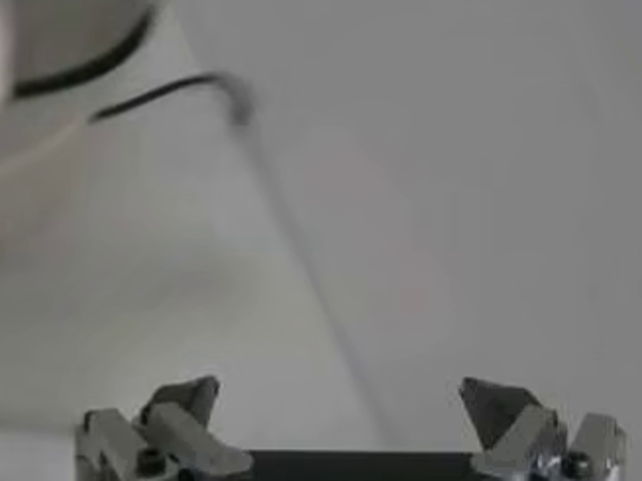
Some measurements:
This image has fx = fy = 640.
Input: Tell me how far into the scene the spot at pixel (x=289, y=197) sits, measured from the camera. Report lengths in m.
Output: 0.464m.
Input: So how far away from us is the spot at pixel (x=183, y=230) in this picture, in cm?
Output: 40.8cm.
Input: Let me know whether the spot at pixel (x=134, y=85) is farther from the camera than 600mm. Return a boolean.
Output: False
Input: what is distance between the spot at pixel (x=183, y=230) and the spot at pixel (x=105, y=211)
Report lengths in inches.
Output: 2.0in.
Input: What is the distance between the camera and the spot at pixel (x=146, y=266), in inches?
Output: 15.1in.
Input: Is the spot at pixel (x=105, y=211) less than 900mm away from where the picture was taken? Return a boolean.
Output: True
